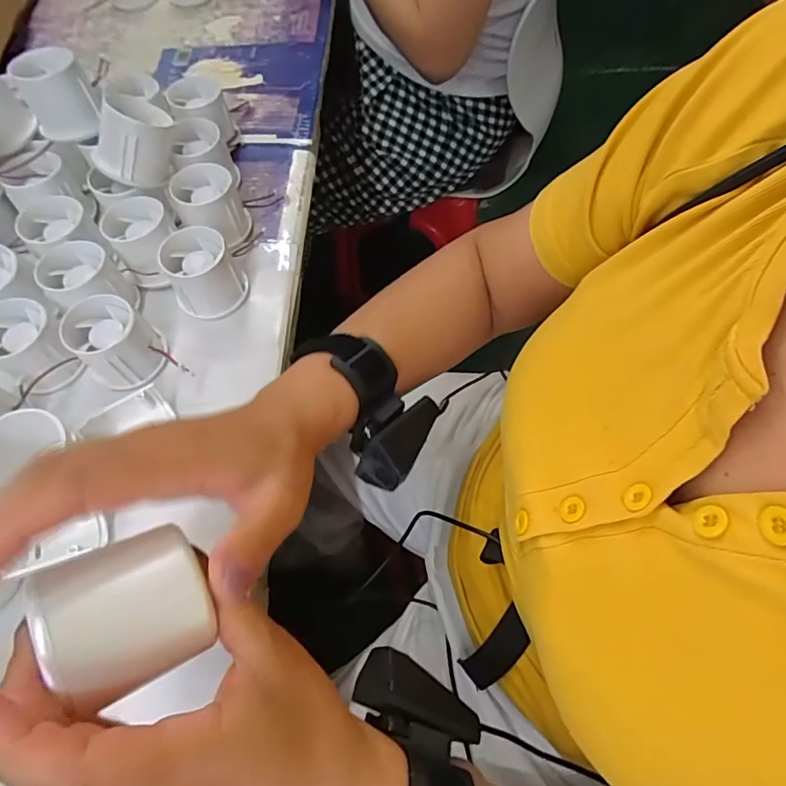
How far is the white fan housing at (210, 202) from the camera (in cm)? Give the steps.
Edge pixels: (189, 165), (231, 251)
True size ≈ 8.4 cm
Apparent size = sqrt((231 - 189)^2 + (251 - 165)^2) = 96 px
Focal length ≈ 490 px
Distance = focal length * true size / apparent size = 490 * 8.4 / 96 = 42.9 cm
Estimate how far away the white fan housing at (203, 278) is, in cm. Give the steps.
Edge pixels: (177, 229), (227, 315)
True size ≈ 8.0 cm
Apparent size = sqrt((227 - 177)^2 + (315 - 229)^2) = 99 px
Distance = focal length * true size / apparent size = 490 * 8.0 / 99 = 39.6 cm
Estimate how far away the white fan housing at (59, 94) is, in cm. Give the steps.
Edge pixels: (30, 49), (85, 140)
True size ≈ 8.9 cm
Apparent size = sqrt((85 - 30)^2 + (140 - 49)^2) = 106 px
Distance = focal length * true size / apparent size = 490 * 8.9 / 106 = 41.1 cm
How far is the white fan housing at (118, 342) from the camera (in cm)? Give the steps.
Edge pixels: (74, 305), (152, 380)
True size ≈ 8.2 cm
Apparent size = sqrt((152 - 74)^2 + (380 - 305)^2) = 108 px
Distance = focal length * true size / apparent size = 490 * 8.2 / 108 = 37.2 cm
